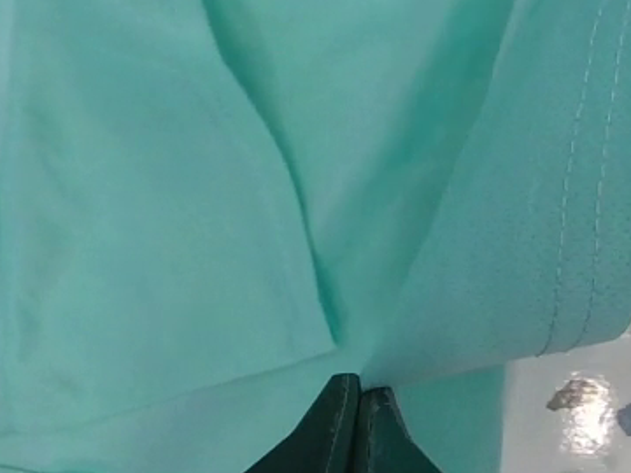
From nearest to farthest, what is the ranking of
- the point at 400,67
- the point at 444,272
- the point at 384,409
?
the point at 384,409 < the point at 444,272 < the point at 400,67

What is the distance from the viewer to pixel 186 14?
246 millimetres

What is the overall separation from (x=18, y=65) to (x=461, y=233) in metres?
0.195

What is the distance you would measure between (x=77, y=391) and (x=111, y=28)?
138 millimetres

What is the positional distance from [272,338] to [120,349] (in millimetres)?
60

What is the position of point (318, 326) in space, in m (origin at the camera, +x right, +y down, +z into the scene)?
(0.001, 0.034, 0.256)

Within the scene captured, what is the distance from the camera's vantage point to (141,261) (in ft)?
0.872

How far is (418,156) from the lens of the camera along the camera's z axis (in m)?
0.240

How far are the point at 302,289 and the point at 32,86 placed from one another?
122mm

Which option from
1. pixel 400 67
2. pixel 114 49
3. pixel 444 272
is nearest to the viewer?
pixel 444 272

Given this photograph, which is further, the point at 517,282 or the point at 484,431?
the point at 484,431

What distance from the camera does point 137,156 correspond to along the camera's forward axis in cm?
26.1

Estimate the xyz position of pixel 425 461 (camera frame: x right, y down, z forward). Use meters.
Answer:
(0.015, 0.032, 0.093)

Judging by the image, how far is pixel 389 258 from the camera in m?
0.247

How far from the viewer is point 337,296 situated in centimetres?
25.3

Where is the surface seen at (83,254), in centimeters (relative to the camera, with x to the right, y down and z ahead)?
(-8.7, 0.7, 27.0)

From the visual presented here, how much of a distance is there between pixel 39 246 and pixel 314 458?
0.206 meters

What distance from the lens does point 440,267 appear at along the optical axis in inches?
5.46

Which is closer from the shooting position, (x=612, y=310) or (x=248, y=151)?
(x=612, y=310)

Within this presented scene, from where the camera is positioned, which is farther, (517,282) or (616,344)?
(616,344)

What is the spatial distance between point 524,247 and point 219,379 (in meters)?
0.162

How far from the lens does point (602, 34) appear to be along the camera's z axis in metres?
0.134

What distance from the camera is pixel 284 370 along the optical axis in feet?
0.859
